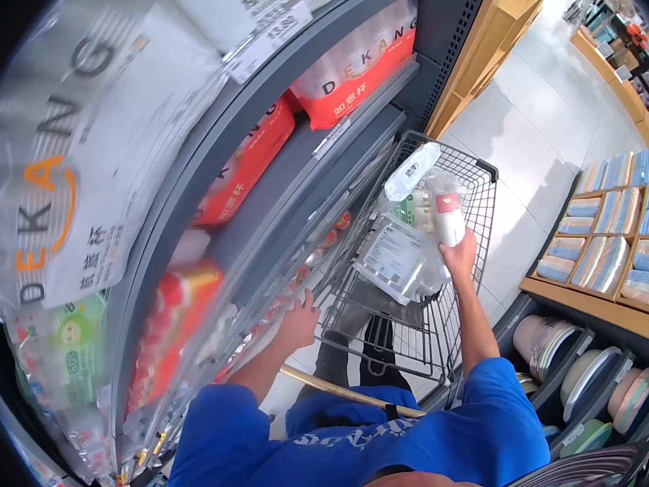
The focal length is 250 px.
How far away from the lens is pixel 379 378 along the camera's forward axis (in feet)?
2.844

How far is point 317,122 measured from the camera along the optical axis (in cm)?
46.9

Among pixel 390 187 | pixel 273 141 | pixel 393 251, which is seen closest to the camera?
pixel 273 141

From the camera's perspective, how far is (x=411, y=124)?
80.7 cm

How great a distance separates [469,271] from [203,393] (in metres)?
0.665

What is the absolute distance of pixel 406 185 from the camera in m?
0.733

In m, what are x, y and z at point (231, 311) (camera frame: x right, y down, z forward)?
(-0.332, 0.236, 0.815)

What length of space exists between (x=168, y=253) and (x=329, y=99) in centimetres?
34.0

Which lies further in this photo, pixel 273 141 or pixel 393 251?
pixel 393 251

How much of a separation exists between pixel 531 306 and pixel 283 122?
1654mm

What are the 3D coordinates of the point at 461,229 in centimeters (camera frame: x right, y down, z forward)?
(36.3, -4.1, 59.7)

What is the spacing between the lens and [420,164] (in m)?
0.743

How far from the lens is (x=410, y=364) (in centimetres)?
109.5

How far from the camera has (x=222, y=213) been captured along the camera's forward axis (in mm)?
482

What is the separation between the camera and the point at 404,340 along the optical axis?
1169 millimetres

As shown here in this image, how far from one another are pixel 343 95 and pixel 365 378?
38.19 inches

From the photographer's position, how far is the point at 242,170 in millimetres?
443

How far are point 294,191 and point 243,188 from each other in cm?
10.7

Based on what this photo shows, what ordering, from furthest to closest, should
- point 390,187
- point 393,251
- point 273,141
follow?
1. point 393,251
2. point 390,187
3. point 273,141

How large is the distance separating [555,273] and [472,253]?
116.1 cm

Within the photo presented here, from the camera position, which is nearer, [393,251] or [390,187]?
[390,187]

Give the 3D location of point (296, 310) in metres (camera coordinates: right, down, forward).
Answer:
(-0.075, 0.175, 0.637)
